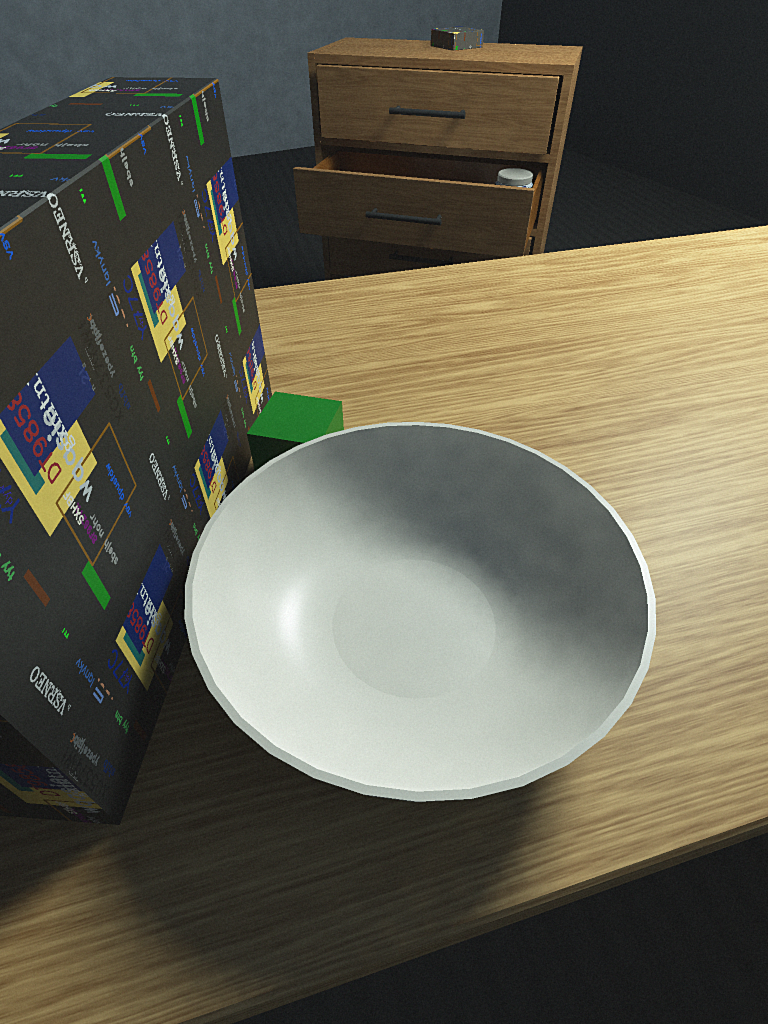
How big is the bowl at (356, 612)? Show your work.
True size ≈ 18.8 cm
Endpoints: (185, 612), (655, 612)
Apparent size = 655 - 185 = 470 px
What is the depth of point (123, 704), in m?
0.22
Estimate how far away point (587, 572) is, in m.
0.27
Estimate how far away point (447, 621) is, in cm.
28.3
